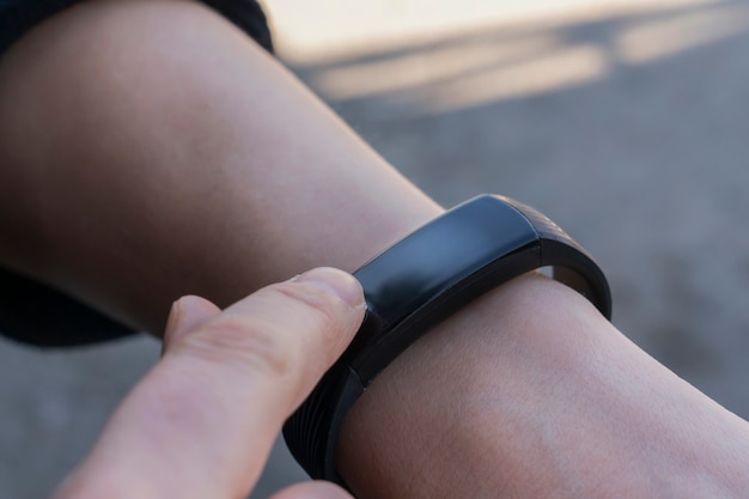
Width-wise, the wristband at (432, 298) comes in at 1.7 centimeters.
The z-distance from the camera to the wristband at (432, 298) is 21.8 centimeters.
